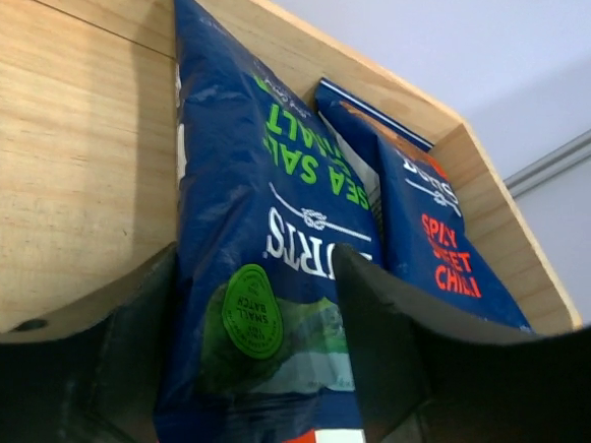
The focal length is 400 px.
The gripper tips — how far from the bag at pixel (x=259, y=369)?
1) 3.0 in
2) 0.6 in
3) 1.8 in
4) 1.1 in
3
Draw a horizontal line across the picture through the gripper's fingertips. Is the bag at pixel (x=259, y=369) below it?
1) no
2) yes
2
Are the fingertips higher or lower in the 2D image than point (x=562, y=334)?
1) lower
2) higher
2
